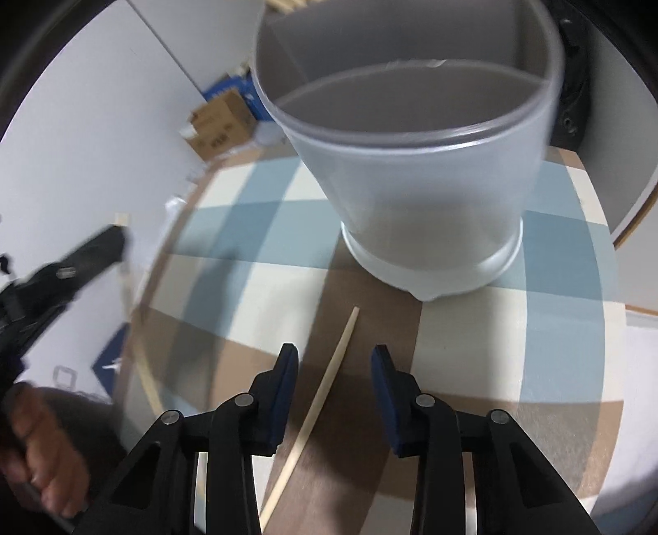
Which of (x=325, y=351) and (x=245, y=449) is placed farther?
(x=325, y=351)

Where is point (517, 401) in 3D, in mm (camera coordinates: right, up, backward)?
(89, -57, -92)

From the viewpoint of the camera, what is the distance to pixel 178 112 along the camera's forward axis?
2.533 feet

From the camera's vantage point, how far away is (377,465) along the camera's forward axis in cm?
10.2

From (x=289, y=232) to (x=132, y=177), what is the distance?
981 millimetres

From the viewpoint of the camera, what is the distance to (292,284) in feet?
0.536

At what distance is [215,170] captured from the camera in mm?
272

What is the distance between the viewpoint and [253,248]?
0.189m

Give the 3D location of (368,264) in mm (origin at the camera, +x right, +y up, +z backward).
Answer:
(16, 11, -130)

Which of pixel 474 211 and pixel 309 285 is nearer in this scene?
pixel 474 211

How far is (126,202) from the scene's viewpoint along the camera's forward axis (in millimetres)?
678

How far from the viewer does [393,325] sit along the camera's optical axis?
0.132 meters

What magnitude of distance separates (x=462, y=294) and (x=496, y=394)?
0.185 feet

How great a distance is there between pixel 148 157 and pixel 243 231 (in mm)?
977

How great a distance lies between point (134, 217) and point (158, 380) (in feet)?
2.986

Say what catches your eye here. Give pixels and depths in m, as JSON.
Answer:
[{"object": "holder", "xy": [423, 198], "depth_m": 0.066}, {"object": "mat", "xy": [534, 329], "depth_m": 0.102}]

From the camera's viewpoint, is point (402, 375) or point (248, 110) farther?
point (248, 110)

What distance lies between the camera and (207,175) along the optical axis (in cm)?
27.5
